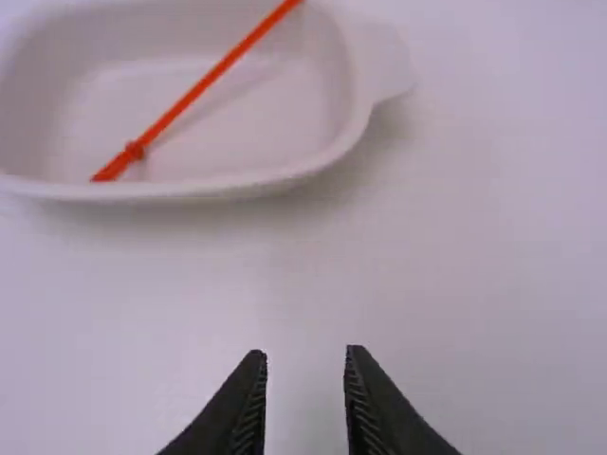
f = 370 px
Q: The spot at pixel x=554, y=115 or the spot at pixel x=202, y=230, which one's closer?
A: That would be the spot at pixel x=202, y=230.
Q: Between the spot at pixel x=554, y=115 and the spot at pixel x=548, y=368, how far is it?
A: Around 15.3 centimetres.
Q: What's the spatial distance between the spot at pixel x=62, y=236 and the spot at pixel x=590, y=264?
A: Looks like 26.6 centimetres.
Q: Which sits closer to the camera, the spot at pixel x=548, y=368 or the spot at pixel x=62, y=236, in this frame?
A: The spot at pixel x=548, y=368, it seems.
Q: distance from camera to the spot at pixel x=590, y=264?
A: I'd say 18.0 centimetres.
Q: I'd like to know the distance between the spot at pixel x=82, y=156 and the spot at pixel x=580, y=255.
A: My estimate is 27.0 centimetres.
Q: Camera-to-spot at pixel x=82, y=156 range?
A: Looks like 21.0 centimetres.
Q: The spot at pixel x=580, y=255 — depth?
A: Roughly 18.3 centimetres.
